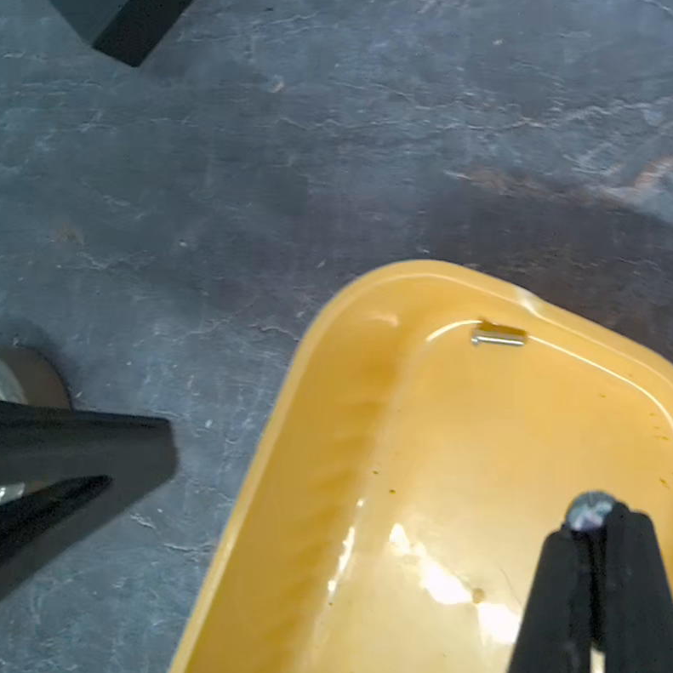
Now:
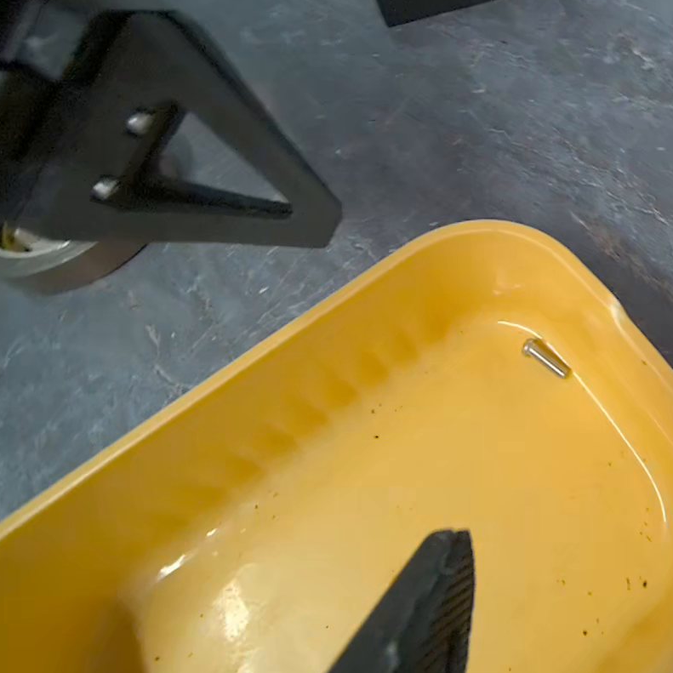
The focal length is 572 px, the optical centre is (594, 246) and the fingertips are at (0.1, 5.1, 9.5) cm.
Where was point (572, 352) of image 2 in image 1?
[516, 320]
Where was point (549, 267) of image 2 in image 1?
[445, 286]
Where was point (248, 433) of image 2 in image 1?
[283, 565]
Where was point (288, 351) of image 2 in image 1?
[271, 483]
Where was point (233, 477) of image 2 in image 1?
[296, 601]
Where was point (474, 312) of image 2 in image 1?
[410, 336]
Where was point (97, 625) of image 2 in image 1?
out of view
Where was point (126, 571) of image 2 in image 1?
out of view
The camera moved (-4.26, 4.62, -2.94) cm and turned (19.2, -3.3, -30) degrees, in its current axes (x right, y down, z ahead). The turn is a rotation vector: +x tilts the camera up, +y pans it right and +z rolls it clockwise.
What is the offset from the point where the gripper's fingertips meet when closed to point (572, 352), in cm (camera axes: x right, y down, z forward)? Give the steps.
Same point in image 1: (516, 320)
Lens distortion: small
Without the rotation = (516, 320) rotated by (-19.2, 3.3, 30) degrees = (462, 474)
Parallax in y = 474 - 352 = 122 px
Pixels from centre = 474 - 246 = 228 px
Depth = (focal length * move down - pixels from centre * move ahead) / parallax = (572 * 4.62 - 228 * (-2.94)) / 122 = (2642.64 - (-670.32)) / 122 = 3312.96 / 122 = 27.2 cm
Right of the camera ~ -1.0 cm
Down from the camera ~ 4.7 cm
Offset = (right, down, depth) - fingertips = (-1.0, 4.7, 27.2) - (0.1, 5.1, 9.5) = (-1.1, -0.4, 17.7) cm
Would closing now pinch that exact spot? no
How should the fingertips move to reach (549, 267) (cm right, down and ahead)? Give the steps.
Same point in image 1: (445, 286)
Lens distortion: small
Without the rotation = (445, 286) rotated by (-19.2, 3.3, 30) degrees = (420, 401)
Parallax in y = 401 - 267 = 134 px
Pixels from centre = 401 - 246 = 155 px
Depth = (focal length * move down - pixels from centre * move ahead) / parallax = (572 * 4.62 - 155 * (-2.94)) / 134 = (2642.64 - (-455.7)) / 134 = 3098.34 / 134 = 23.1 cm
Right of the camera = (x - centre x) * depth / focal length = (549 - 594) * 23.1 / 572 = -1.8 cm
Down from the camera = (y - centre y) * depth / focal length = (267 - 246) * 23.1 / 572 = 0.8 cm
Offset = (right, down, depth) - fingertips = (-1.8, 0.8, 23.1) - (0.1, 5.1, 9.5) = (-1.9, -4.3, 13.6) cm
Would closing now pinch that exact spot? no
